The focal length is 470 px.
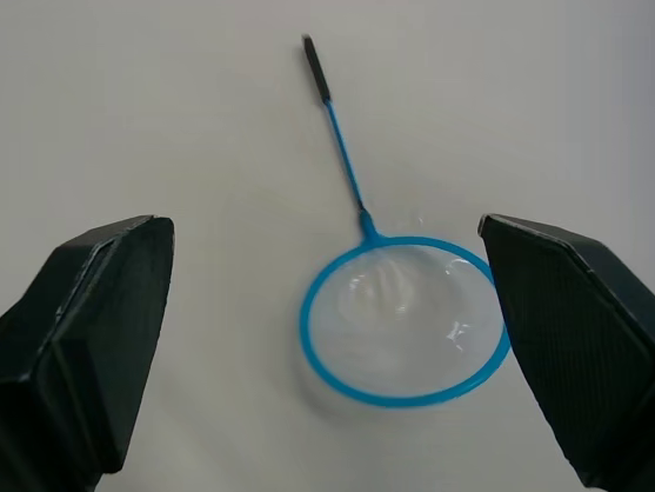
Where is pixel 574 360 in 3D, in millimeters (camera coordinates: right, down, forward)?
(37, 17, 70)

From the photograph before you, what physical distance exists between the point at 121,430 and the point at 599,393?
0.070 m

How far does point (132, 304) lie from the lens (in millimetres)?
73

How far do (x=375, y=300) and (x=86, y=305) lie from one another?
0.425ft

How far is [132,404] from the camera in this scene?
0.244 ft

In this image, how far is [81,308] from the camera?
0.061 m

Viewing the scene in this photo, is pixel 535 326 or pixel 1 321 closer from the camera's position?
pixel 1 321

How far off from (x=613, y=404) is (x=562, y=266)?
0.021 metres

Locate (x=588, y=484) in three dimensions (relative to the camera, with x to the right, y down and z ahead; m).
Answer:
(0.038, 0.035, 0.069)

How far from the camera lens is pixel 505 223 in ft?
0.310

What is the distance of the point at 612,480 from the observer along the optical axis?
0.065 m

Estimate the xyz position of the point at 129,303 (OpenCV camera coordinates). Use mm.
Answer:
(-32, 9, 72)

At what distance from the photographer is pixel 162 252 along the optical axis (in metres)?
0.092

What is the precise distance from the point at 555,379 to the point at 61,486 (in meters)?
0.075

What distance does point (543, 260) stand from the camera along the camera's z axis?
7.8 cm

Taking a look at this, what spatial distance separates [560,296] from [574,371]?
1.1 centimetres

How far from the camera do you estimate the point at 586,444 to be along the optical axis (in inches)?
2.71

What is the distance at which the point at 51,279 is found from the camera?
0.063m

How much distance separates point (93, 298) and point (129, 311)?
0.034 feet
